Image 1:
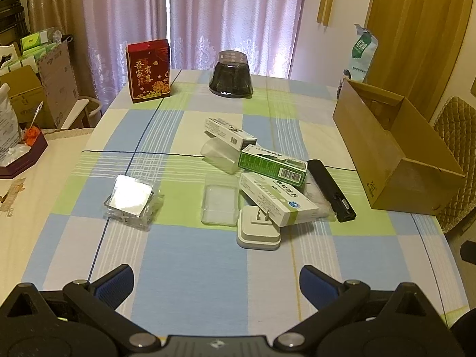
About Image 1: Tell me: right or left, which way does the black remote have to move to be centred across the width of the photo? Left.
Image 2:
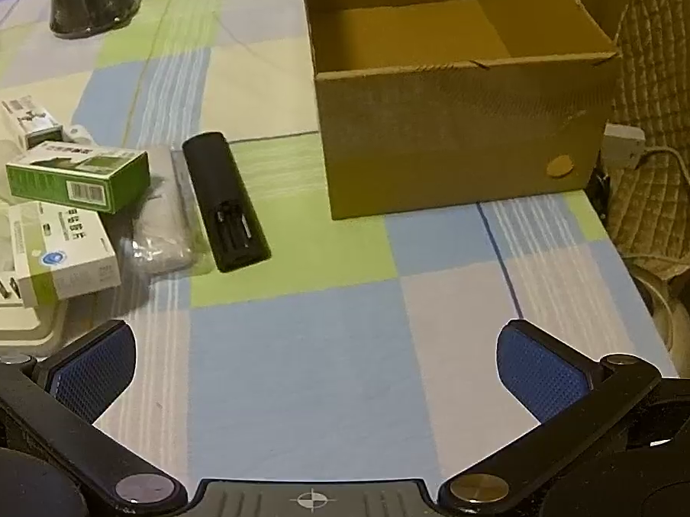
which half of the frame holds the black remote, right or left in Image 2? Left.
